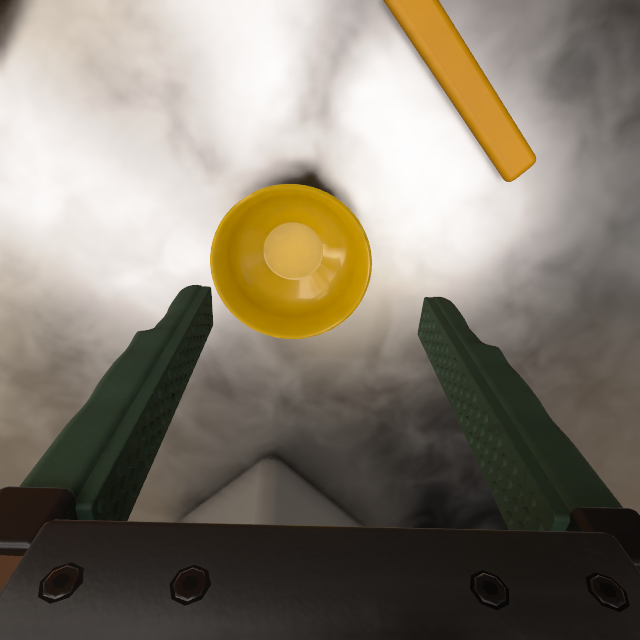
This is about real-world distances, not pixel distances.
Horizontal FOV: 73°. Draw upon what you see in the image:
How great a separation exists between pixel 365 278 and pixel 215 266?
0.368ft

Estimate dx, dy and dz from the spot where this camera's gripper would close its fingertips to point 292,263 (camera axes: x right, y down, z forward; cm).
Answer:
(-2.2, -4.4, 19.5)

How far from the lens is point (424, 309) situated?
0.165 m

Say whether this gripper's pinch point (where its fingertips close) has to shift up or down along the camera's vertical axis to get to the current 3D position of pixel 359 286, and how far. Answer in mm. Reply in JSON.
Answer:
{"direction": "up", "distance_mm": 22}

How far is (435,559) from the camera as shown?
0.057m

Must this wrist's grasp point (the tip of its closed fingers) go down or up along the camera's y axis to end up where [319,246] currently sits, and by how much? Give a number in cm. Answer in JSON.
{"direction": "up", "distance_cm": 5.8}

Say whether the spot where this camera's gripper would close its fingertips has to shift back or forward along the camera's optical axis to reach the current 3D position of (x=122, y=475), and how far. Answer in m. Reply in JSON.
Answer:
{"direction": "back", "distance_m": 0.082}

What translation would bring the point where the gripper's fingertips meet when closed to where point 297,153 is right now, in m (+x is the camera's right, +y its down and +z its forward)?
(-0.017, -0.125, 0.165)

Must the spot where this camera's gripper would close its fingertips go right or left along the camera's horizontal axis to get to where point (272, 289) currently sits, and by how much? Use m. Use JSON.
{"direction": "left", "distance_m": 0.040}

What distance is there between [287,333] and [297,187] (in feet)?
0.373

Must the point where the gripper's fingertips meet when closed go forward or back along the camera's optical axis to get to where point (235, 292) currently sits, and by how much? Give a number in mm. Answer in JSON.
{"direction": "forward", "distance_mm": 174}

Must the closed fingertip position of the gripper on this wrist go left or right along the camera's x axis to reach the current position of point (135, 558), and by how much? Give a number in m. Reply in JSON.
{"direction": "left", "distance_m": 0.022}

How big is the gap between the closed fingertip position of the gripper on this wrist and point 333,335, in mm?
234

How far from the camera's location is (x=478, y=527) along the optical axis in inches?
20.40

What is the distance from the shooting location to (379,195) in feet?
1.143

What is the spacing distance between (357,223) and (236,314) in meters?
0.115

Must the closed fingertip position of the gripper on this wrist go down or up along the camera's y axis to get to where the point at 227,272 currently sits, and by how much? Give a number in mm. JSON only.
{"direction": "up", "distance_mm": 34}

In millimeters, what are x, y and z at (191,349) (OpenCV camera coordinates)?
(-40, 9, 135)

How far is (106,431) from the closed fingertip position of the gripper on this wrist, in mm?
95

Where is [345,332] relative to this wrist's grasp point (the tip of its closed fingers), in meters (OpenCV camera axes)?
(0.025, 0.015, 0.232)
